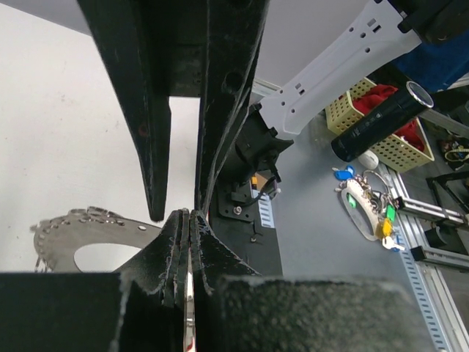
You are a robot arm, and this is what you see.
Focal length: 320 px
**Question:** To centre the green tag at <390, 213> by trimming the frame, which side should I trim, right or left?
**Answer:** left

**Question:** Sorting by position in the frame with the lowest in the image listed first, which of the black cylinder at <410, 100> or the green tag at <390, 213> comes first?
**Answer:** the green tag

